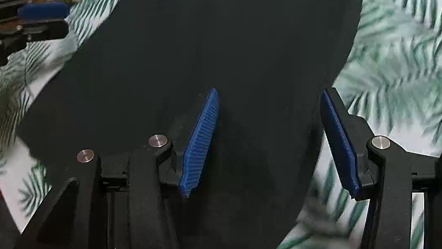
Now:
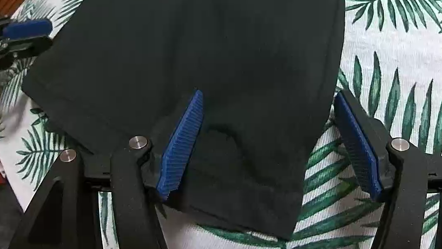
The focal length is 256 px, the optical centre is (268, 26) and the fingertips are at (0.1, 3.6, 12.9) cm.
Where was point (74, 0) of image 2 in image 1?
[69, 42]
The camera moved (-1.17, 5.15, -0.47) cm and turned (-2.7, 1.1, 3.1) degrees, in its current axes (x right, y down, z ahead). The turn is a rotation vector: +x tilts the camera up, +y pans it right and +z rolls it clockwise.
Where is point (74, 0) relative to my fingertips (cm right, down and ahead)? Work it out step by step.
In image 1: (69, 42)
Lens distortion: too large to triangulate
Depth by eye ≈ 23.0 cm
Right of the camera ≈ -22.1 cm
Down from the camera ≈ -3.0 cm
From the fingertips = (right, down, depth) − fingertips = (-22.1, -3.0, 23.0) − (0.1, 3.6, 12.9) = (-22.2, -6.6, 10.1) cm
Would the fingertips close on that exact spot? no
